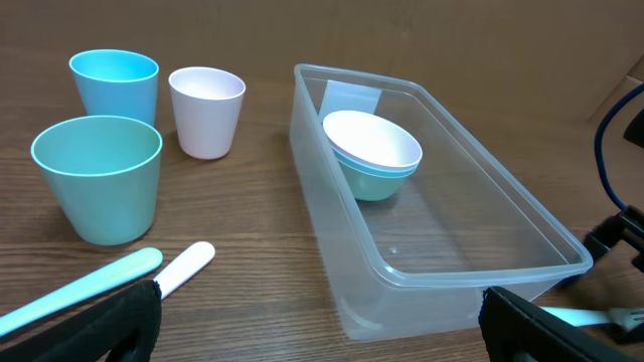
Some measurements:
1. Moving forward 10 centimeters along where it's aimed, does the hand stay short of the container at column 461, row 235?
yes
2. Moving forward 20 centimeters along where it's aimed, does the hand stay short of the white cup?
yes
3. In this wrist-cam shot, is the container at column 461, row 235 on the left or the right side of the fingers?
right
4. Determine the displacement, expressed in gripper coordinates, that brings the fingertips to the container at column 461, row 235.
right 15.4 centimeters, down 14.1 centimeters, forward 22.8 centimeters
